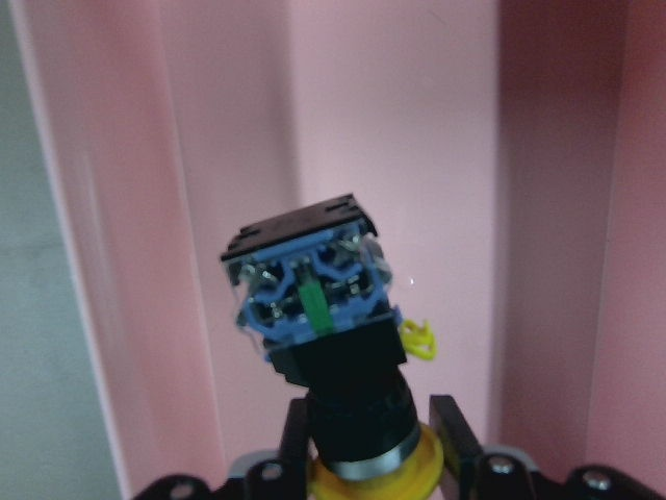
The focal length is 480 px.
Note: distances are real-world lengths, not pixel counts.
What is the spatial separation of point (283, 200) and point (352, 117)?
0.055 metres

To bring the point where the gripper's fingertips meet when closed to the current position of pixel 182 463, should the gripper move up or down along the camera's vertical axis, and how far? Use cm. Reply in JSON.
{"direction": "down", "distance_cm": 4.6}

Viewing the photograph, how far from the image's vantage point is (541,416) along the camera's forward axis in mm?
292

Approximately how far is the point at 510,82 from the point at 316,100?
0.316ft

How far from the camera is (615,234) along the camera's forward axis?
258mm

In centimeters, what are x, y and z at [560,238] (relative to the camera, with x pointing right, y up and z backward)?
(12.2, 0.7, -26.1)

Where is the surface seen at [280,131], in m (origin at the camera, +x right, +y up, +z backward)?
(-0.027, 0.061, -0.245)

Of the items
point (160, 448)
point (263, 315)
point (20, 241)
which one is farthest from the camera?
point (20, 241)

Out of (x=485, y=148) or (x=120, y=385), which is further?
(x=485, y=148)

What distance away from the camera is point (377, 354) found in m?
0.114

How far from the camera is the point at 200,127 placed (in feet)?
0.793

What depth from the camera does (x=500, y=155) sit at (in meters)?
0.249

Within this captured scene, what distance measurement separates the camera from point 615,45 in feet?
0.772

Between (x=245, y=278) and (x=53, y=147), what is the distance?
0.309 feet

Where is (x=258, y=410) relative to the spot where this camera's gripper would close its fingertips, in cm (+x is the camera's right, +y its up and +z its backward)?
(-5.7, -3.7, -12.7)

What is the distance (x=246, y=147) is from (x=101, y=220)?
9.0 cm

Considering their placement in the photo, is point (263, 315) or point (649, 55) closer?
point (263, 315)

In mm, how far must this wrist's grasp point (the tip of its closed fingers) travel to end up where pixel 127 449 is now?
97

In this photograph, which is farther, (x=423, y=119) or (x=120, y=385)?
(x=423, y=119)

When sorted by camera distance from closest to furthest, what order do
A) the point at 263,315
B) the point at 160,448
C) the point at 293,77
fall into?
the point at 263,315
the point at 160,448
the point at 293,77

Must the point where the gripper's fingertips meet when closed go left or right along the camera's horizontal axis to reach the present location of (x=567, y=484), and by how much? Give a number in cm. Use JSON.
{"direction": "right", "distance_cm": 3.9}

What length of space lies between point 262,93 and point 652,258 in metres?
0.212

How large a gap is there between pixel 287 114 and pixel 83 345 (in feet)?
0.580

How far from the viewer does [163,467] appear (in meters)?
0.216

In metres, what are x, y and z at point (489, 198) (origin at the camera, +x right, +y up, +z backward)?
(0.082, 0.028, -0.254)

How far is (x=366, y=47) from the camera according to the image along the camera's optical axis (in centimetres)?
23.4

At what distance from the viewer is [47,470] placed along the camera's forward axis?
11.89 inches
